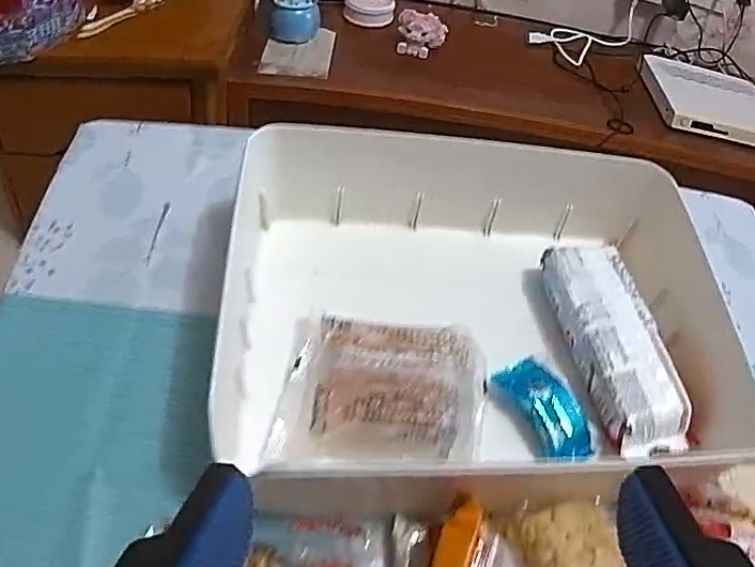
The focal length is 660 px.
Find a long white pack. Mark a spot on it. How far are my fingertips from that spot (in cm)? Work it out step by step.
Where the fingertips would meet: pixel (425, 481), depth ≈ 13.1 cm
Long white pack: pixel (609, 339), depth ≈ 42.3 cm
Forward = object depth − fingertip depth = 42.3 − 13.1 = 29.2 cm
Right of the fingertips ≈ 12.0 cm
Down from the fingertips ≈ -1.5 cm
Straight-line distance = √(forward² + right² + down²) = √(29.2² + 12.0² + (-1.5)²) = 31.6 cm
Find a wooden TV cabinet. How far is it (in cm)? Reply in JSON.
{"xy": [464, 77], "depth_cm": 118.2}
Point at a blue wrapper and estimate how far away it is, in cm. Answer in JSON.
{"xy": [544, 409], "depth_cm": 40.5}
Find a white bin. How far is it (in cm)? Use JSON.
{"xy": [314, 184], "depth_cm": 46.3}
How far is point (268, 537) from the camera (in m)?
0.327
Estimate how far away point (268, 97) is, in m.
1.096
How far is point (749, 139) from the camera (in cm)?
124.2
